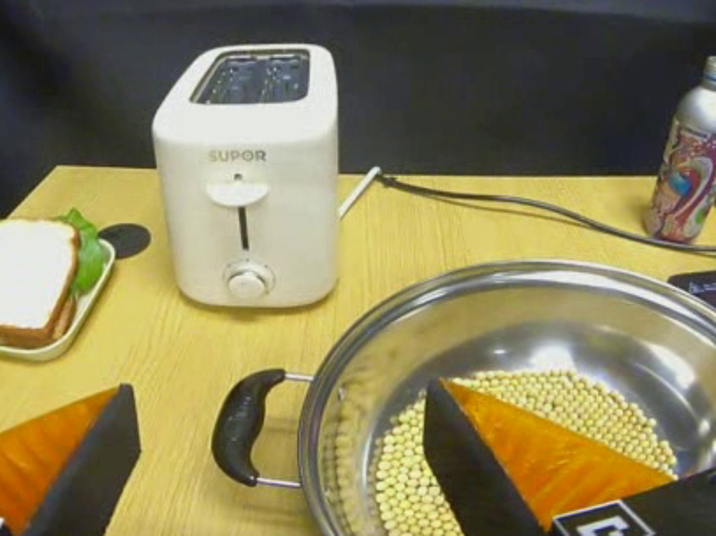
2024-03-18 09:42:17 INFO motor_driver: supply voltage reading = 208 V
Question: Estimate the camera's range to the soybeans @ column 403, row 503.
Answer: 0.264m.

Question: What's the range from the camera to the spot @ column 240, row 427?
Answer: 0.239m.

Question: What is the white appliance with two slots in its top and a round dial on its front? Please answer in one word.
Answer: Toaster

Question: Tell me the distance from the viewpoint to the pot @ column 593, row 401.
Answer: 0.325m.

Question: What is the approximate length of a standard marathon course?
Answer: A standard marathon course is approximately 42.195 kilometres long.

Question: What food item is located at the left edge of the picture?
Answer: It is a sandwich.

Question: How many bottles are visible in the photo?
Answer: There is one bottle visible in the photo.

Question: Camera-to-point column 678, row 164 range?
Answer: 0.437m.

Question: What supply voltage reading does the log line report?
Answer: 208 V

